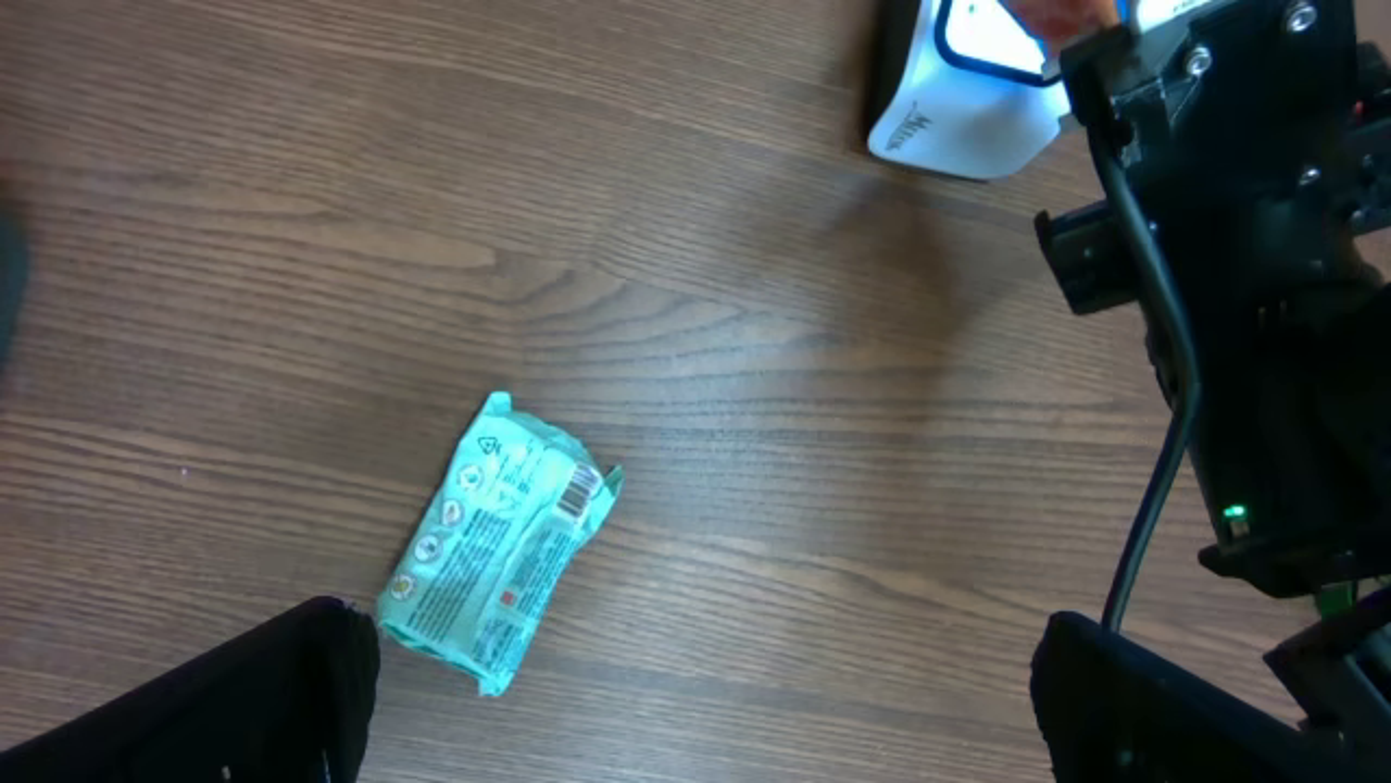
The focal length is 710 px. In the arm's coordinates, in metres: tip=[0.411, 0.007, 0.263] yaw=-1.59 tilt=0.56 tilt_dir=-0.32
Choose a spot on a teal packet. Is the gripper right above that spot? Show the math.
Teal packet: pixel (518, 510)
Where the gripper would land: (601, 500)
Offset right in the picture: about -0.039 m
Offset up in the picture: about -0.005 m
Picture right, in the arm's axes = (cos(yaw), sin(yaw)) = (cos(-1.59), sin(-1.59)) = (-0.019, -1.000)
Picture up, in the arm's axes = (-sin(yaw), cos(yaw)) = (1.000, -0.019)
Move = offset right * picture right + offset up * picture up = -0.039 * (-0.019, -1.000) + (-0.005) * (1.000, -0.019) = (-0.004, 0.039) m
Target = tip + move = (0.411, 0.007) + (-0.004, 0.039) = (0.407, 0.046) m
Distance to move = sqrt((-0.004)^2 + 0.039^2) = 0.039 m
Lined up (within 0.02 m)? 0.039 >= 0.02, so no
